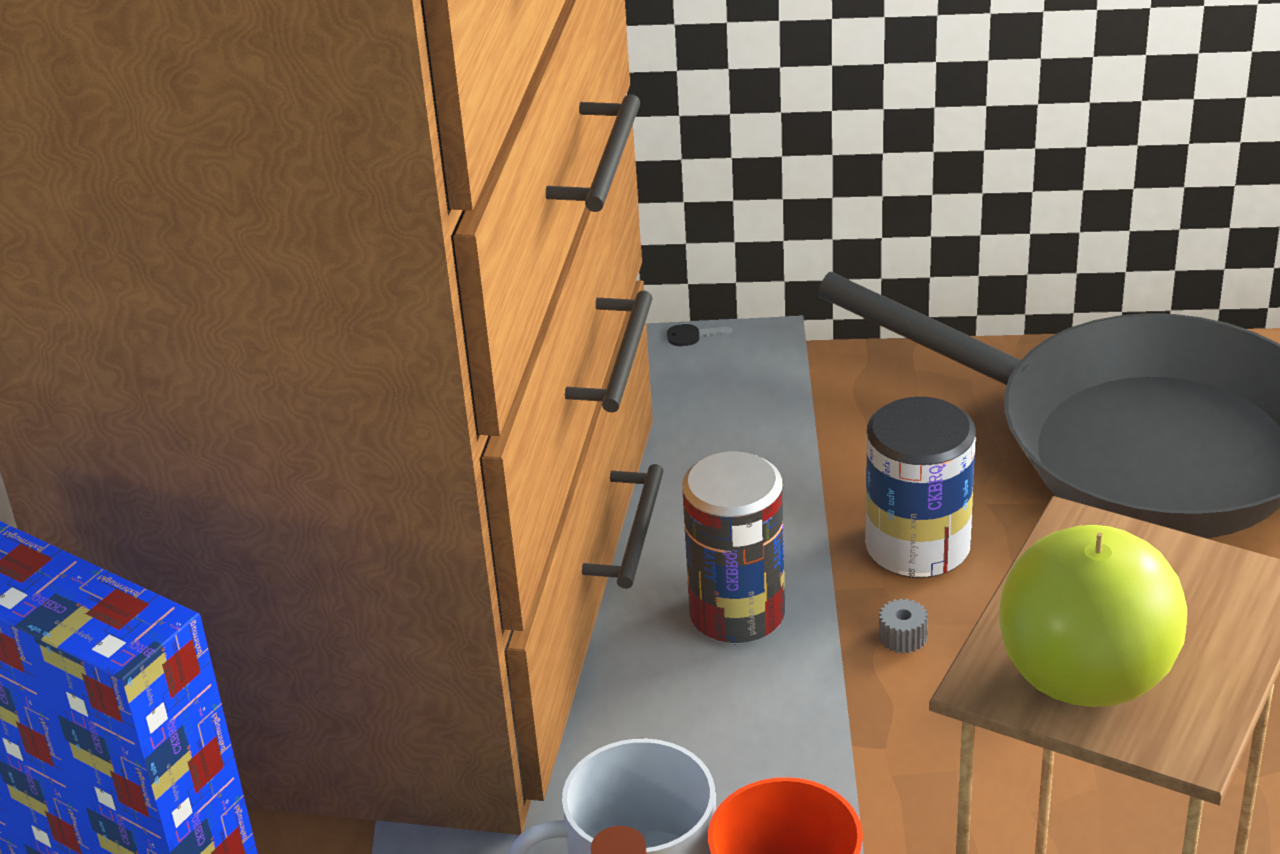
Along the viewing direction, how far away is the gear at 903,626? 149 cm.
Looking from the camera, how much further away is the pan at 1129,410 than the point at 1052,727? 69 cm.
What distance separates the can at 734,547 from the camera? 146 cm.
Given the point at 292,795 and the point at 1245,322, return the one farther from the camera. The point at 1245,322.
distance from camera to the point at 596,313? 146 cm.
What distance is the point at 689,620 from the camera at? 154 cm.
